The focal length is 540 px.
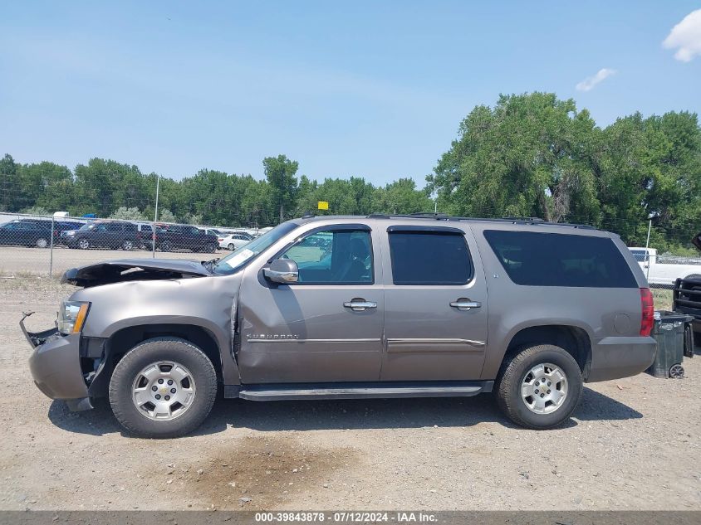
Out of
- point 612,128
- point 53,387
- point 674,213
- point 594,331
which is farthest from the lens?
point 674,213

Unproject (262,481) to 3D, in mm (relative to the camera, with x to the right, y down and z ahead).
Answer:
(-648, 1606, 3968)

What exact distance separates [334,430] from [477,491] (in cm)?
151

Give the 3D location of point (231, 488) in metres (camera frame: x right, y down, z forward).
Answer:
(-0.85, 1.61, 3.85)

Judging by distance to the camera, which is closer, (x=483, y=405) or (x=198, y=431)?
(x=198, y=431)

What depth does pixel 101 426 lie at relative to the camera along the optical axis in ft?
15.9

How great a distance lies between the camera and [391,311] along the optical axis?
4.90 metres

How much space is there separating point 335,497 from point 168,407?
5.61 feet

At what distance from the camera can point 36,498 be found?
3.61m

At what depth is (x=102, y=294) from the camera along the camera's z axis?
4557mm

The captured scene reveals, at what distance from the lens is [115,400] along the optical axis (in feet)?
14.7

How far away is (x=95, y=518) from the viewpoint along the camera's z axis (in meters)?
3.40

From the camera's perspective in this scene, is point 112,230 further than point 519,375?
Yes

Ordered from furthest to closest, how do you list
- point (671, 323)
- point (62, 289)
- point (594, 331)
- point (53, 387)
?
1. point (62, 289)
2. point (671, 323)
3. point (594, 331)
4. point (53, 387)

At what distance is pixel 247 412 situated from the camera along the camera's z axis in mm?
5351

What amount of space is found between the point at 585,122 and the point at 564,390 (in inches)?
1448

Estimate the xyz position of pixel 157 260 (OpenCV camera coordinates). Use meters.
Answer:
(-1.79, -0.02, 5.03)

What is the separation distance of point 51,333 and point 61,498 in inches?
74.8

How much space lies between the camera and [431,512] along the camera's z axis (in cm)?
364

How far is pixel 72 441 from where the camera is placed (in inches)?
178

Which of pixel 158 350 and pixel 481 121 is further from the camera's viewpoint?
pixel 481 121

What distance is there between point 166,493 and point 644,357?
4601 millimetres

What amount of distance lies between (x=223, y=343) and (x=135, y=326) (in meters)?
0.78
